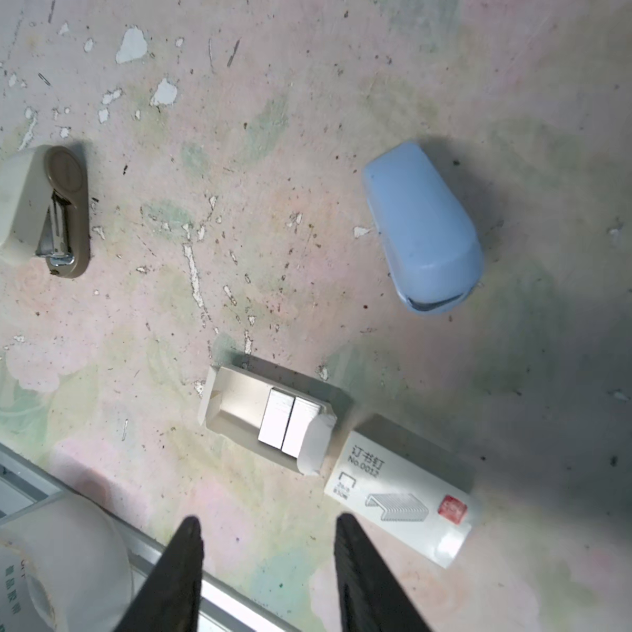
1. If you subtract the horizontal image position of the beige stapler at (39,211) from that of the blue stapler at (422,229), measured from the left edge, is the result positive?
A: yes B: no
A
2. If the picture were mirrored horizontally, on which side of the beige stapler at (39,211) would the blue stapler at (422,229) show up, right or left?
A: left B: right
A
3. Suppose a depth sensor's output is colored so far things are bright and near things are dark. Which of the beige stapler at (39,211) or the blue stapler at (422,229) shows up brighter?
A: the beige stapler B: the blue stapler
A
